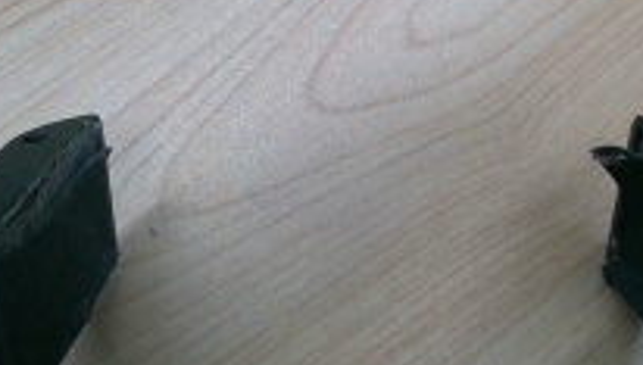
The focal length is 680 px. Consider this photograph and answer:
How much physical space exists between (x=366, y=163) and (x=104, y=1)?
57 mm

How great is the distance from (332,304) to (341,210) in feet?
0.049

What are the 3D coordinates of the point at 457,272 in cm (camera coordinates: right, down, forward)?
(2.0, 1.3, 10.1)

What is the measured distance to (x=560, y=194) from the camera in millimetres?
107

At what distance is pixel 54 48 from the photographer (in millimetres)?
117

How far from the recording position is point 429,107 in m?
0.113

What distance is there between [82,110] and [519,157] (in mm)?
72

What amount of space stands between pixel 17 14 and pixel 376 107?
2.63 inches

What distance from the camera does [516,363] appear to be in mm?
96

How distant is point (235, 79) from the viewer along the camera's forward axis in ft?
0.378

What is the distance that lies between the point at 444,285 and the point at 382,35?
4.6 cm

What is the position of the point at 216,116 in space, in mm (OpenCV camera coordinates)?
(-17, -11, 112)

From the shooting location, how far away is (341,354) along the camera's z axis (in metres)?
0.096

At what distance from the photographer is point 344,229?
4.10 inches

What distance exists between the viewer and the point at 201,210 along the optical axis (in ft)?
0.345

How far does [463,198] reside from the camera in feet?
0.349

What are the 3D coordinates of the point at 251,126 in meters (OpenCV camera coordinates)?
(-0.012, -0.009, 0.111)

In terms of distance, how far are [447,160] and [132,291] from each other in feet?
0.173
